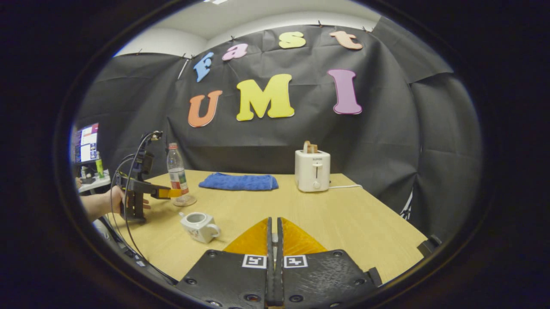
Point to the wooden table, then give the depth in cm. (x=335, y=223), 28.1cm
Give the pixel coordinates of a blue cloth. (x=239, y=182)
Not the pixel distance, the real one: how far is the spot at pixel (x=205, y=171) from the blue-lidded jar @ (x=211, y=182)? not in the image
